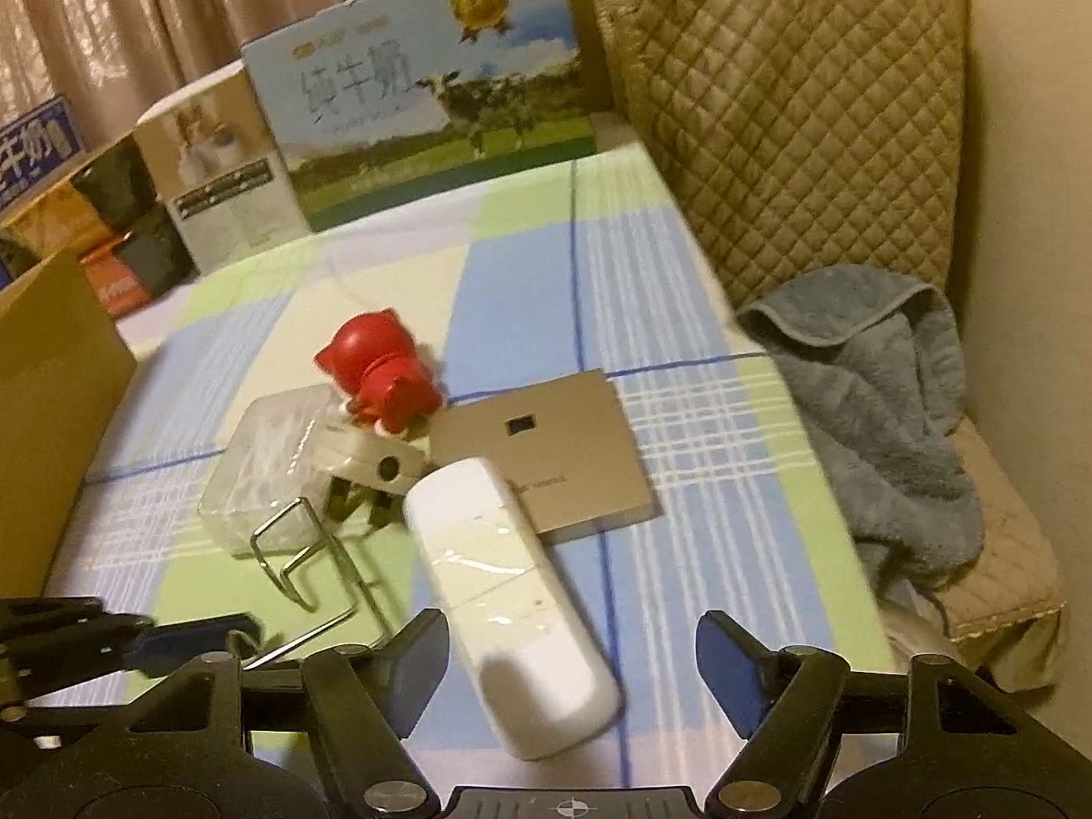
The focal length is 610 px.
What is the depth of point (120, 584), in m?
0.26
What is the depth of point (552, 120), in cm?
46.1
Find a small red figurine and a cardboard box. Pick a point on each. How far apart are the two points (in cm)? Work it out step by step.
Small red figurine: pixel (373, 360), depth ≈ 28.0 cm
Cardboard box: pixel (440, 79), depth ≈ 41.6 cm
Difference in the image plane ≈ 27.3 cm
Depth difference = 41.6 - 28.0 = 13.6 cm
Distance = sqrt(difference in the image plane^2 + depth difference^2) = sqrt(27.3^2 + 13.6^2) = 30.5 cm
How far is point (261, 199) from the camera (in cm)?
46.5
